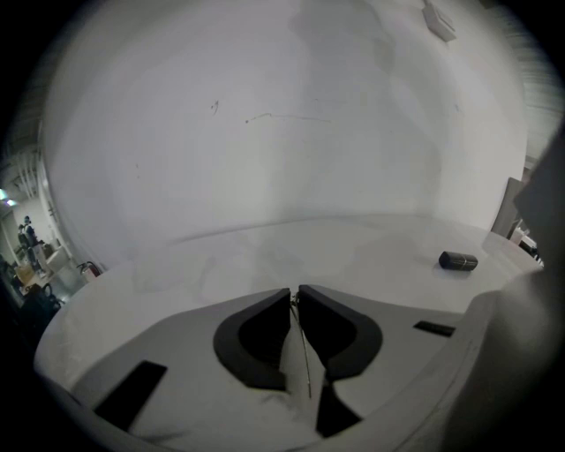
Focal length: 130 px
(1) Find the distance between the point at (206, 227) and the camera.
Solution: Close to 0.253 meters.
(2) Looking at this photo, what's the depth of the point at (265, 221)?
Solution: Looks like 0.250 meters.
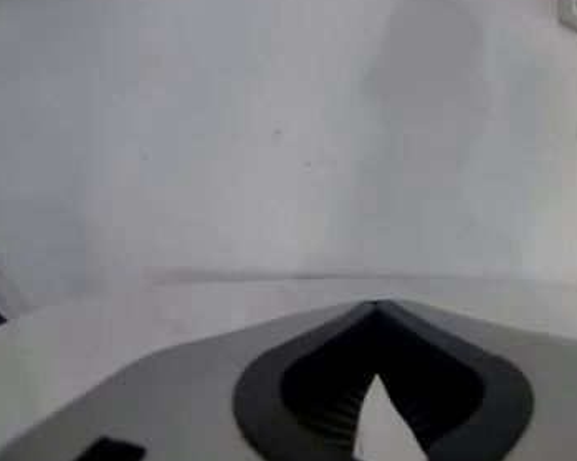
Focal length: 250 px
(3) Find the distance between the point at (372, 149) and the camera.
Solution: Close to 0.340 meters.
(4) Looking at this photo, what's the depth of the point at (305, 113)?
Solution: Looks like 0.342 meters.
